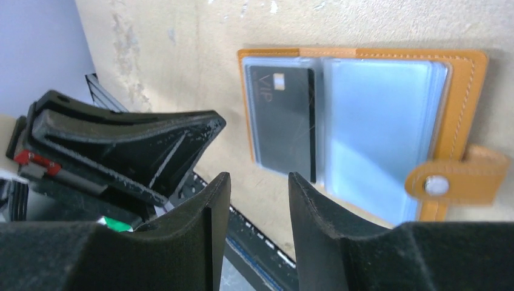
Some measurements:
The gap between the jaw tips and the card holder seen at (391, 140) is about 0.074 meters.
